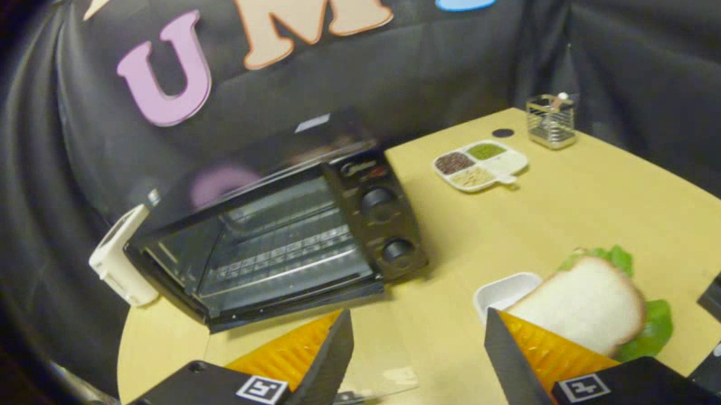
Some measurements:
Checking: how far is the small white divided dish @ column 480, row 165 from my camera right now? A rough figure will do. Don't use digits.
Forty-seven centimetres.
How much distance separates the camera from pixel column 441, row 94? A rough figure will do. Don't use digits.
Sixty-six centimetres.
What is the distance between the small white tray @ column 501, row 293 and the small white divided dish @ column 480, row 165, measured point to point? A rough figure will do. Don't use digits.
Thirty centimetres.
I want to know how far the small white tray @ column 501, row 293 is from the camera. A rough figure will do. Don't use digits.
Twenty-four centimetres.
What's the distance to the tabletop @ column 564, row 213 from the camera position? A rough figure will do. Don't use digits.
Thirty-two centimetres.
